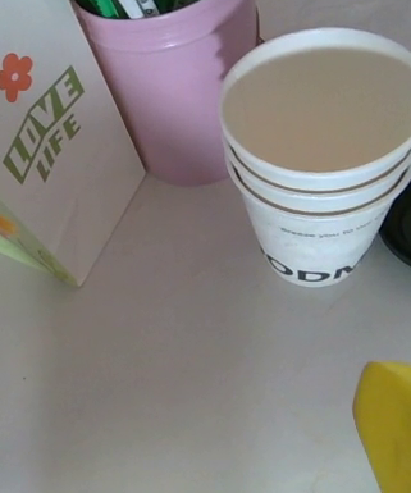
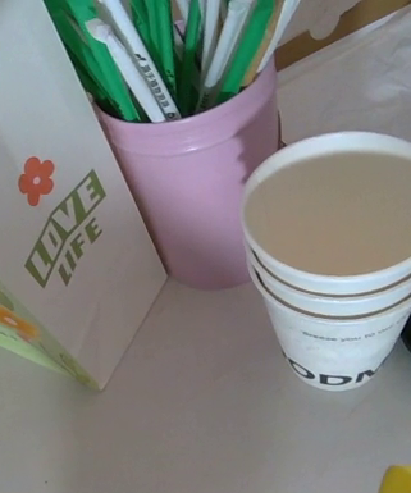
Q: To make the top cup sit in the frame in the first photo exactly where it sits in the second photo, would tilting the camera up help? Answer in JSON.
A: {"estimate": "yes"}
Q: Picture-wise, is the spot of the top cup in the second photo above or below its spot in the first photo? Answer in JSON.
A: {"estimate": "below"}
